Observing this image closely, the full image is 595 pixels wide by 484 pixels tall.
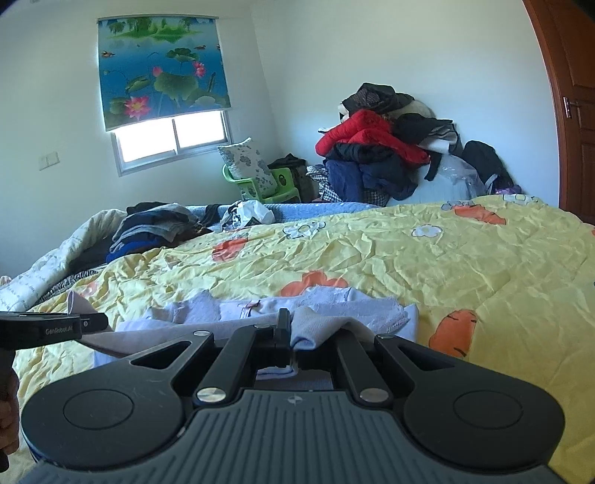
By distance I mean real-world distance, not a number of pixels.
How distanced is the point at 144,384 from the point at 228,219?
89.2 centimetres

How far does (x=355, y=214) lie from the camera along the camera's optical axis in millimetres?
688

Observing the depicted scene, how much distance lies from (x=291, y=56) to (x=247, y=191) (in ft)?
4.963

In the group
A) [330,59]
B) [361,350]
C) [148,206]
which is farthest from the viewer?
[330,59]

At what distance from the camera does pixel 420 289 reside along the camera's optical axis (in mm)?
333

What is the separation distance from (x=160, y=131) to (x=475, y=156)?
2.429 m

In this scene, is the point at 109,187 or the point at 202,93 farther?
the point at 202,93

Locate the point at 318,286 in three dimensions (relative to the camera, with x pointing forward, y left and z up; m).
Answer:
(0.394, -0.035, -0.053)

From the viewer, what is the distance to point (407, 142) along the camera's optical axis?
1.447 meters

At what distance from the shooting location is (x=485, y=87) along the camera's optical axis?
129.6cm

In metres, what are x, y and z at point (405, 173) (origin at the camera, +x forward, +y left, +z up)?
(1.433, -0.629, 0.422)

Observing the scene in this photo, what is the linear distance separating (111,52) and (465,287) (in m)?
2.709

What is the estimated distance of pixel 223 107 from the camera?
236.2 centimetres

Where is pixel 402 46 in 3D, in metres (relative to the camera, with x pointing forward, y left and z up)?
(1.564, -0.827, 1.526)

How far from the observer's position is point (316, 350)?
0.291 feet

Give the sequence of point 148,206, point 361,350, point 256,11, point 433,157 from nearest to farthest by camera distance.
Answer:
point 361,350, point 148,206, point 433,157, point 256,11

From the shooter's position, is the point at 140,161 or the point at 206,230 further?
the point at 140,161

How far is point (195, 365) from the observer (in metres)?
0.069

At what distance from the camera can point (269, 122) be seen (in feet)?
9.090

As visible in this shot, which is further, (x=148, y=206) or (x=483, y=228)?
(x=148, y=206)

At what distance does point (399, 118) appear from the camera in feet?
4.841

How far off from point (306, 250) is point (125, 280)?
421 mm

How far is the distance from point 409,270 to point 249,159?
6.845ft
